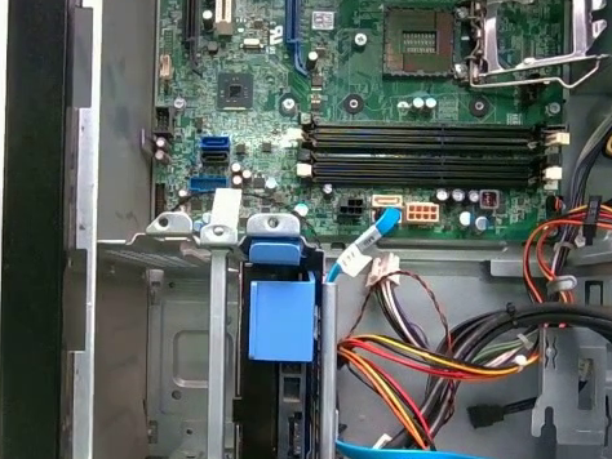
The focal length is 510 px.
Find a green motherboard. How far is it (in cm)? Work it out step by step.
Position in the image: (323, 103)
Opposite edges: (156, 111), (562, 111)
Size in pixels = 562 - 156 = 406 px
True size ≈ 24.1 cm
Depth = focal length · true size / size in pixels = 510 · 24.1 / 406 = 30.3 cm
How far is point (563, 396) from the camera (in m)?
0.260
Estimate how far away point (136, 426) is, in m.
0.287
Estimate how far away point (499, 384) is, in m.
0.317
